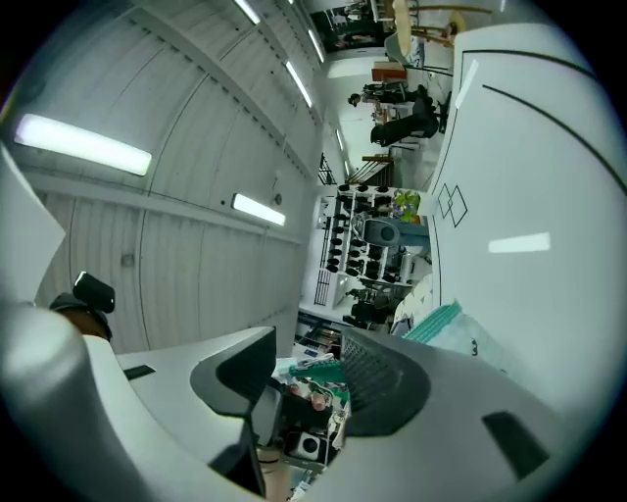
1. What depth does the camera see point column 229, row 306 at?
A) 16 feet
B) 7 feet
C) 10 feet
B) 7 feet
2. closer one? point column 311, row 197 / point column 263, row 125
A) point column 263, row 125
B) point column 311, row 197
A) point column 263, row 125
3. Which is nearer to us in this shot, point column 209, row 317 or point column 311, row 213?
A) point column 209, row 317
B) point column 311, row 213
A) point column 209, row 317
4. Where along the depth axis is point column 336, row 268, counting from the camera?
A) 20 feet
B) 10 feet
B) 10 feet
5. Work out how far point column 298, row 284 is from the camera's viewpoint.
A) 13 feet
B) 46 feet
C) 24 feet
A) 13 feet
